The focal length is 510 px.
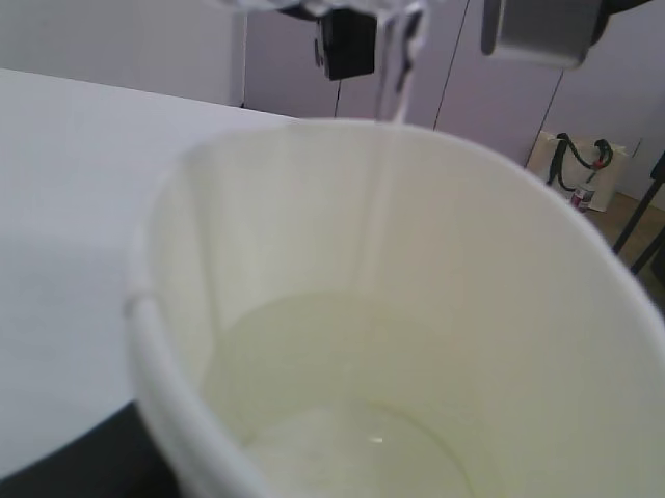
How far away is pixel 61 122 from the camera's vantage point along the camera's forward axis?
0.404 m

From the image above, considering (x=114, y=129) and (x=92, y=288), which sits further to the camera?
(x=114, y=129)

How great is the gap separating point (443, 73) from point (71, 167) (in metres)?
1.566

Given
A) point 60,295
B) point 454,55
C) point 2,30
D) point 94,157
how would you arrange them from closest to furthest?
point 60,295
point 94,157
point 2,30
point 454,55

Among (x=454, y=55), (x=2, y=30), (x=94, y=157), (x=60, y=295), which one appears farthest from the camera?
(x=454, y=55)

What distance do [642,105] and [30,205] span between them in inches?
80.12

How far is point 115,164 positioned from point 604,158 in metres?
1.966

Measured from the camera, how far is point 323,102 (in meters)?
1.787

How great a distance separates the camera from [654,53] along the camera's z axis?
1.725 metres

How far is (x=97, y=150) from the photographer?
37.4 cm

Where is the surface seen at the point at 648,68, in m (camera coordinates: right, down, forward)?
(1.078, -0.557, 1.757)

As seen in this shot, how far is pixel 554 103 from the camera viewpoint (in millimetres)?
1813

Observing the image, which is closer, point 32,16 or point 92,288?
point 92,288

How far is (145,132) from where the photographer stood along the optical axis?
0.410m

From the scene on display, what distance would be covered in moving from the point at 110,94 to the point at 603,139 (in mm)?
1881

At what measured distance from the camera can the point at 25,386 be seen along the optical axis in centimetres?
20.6

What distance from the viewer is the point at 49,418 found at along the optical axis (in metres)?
0.196

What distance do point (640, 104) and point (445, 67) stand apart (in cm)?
73.0

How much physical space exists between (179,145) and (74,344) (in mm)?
208

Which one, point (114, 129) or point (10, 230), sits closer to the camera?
point (10, 230)

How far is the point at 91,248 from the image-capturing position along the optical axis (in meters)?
0.282

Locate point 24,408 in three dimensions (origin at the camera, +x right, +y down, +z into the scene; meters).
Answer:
(-0.119, 0.068, 0.199)

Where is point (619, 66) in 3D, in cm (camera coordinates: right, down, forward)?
(97.4, -56.1, 175.0)
